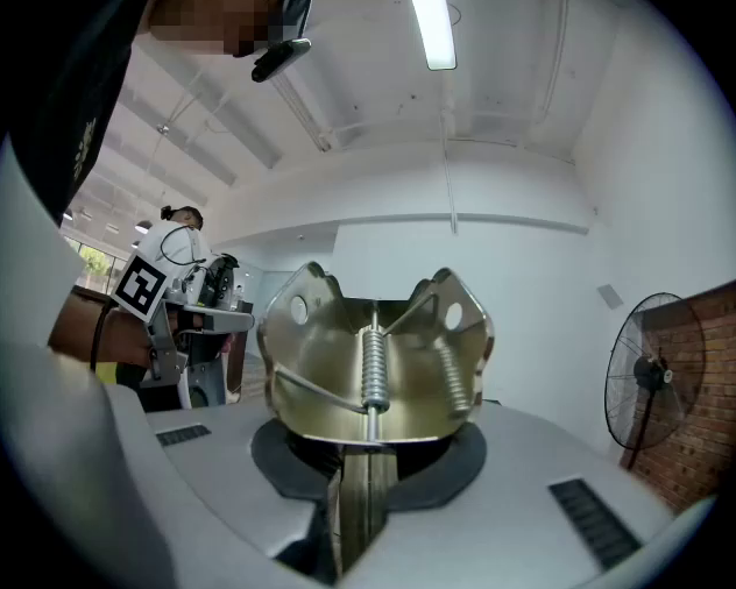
As the crow flies, the coil spring at (x=374, y=367) to the spot at pixel (x=393, y=133) is 2.43 m.
As for the coil spring at (x=374, y=367) and the spot at pixel (x=395, y=160), the farther away is the spot at pixel (x=395, y=160).
Measured from the camera, the spot at pixel (x=517, y=370) is 0.88 m away.
The camera sees the spot at pixel (x=278, y=174) at a depth of 2.35 m.
Between the spot at pixel (x=393, y=133) and the spot at pixel (x=502, y=157), the nearer to the camera turns out to be the spot at pixel (x=502, y=157).
Measured point to point, the spot at pixel (x=502, y=157) and the spot at pixel (x=395, y=160) are 1.09 m apart.
